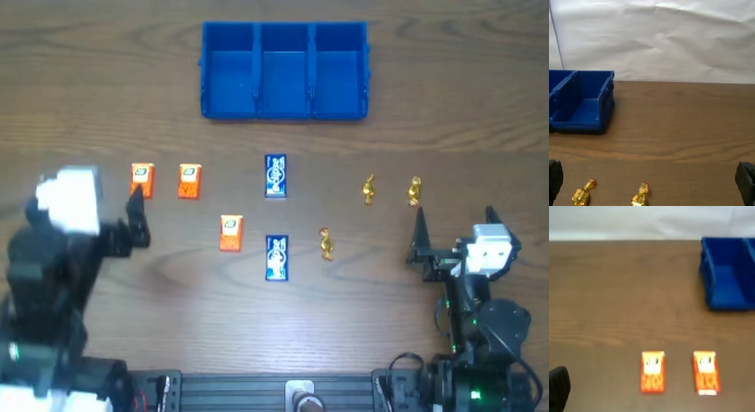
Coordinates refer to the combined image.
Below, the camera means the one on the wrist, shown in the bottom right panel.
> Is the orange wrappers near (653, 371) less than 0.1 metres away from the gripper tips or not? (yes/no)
No.
